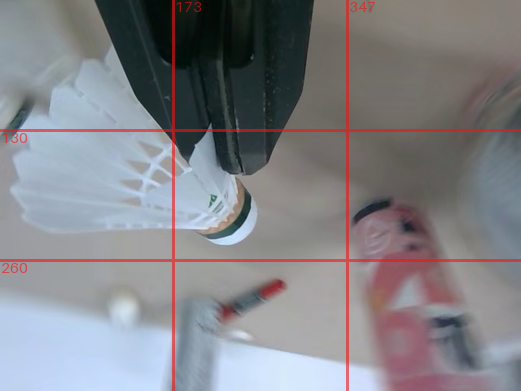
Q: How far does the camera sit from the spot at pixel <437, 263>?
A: The spot at pixel <437, 263> lies at roughly 231 millimetres from the camera.
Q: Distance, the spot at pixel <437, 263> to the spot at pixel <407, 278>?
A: The distance from the spot at pixel <437, 263> to the spot at pixel <407, 278> is 28 millimetres.
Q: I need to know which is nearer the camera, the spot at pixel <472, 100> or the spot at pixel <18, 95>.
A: Of the spot at pixel <472, 100> and the spot at pixel <18, 95>, the shallower in depth is the spot at pixel <18, 95>.
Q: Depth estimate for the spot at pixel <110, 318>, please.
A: Seen from the camera, the spot at pixel <110, 318> lies at a depth of 458 millimetres.
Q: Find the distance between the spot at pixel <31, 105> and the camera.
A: The spot at pixel <31, 105> appears at a camera distance of 169 millimetres.
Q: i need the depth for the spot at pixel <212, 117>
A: Along the camera's viewing axis, the spot at pixel <212, 117> is 66 millimetres out.
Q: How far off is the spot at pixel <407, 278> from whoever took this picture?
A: The spot at pixel <407, 278> sits 225 millimetres from the camera.
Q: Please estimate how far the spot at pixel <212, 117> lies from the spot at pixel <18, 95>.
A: In the real scene, the spot at pixel <212, 117> and the spot at pixel <18, 95> are separated by 155 millimetres, point to point.
